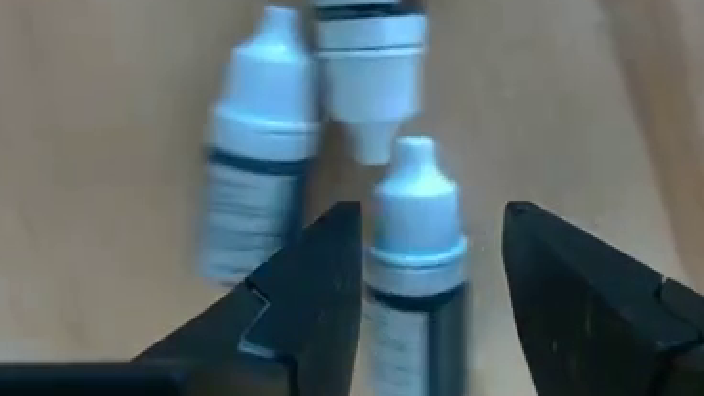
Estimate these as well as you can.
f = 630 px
What would it take, sideways and vertically, for the arm to point at the white cap at (264, 115)?
(A) left 1.2 inches, up 0.8 inches (B) left 1.2 inches, down 0.8 inches (C) right 1.2 inches, down 0.8 inches (D) right 1.2 inches, up 0.8 inches

(A) left 1.2 inches, up 0.8 inches

side-to-side offset of the small dark bottle at (418, 255) from fingertips

left 0.2 inches

